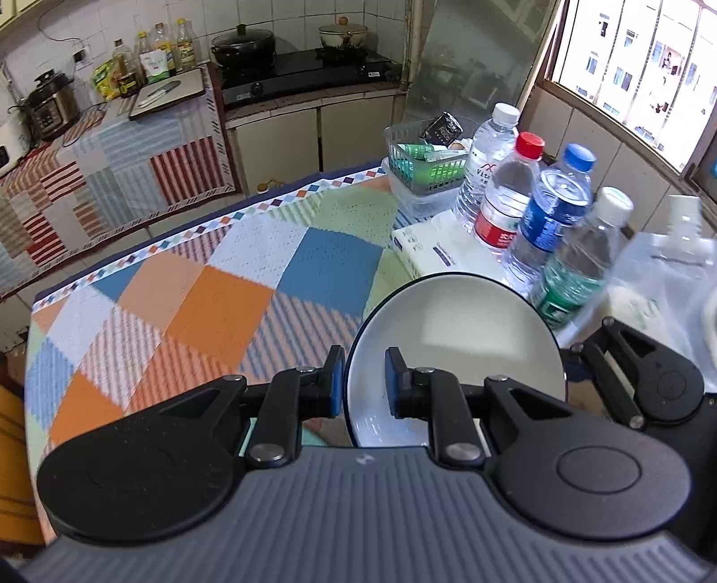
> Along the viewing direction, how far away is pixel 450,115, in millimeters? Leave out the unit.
488
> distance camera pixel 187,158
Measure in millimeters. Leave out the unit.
1034
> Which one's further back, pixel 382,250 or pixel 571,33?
pixel 571,33
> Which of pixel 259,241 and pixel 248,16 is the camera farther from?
pixel 248,16
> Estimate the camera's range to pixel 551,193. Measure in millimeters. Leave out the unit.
279
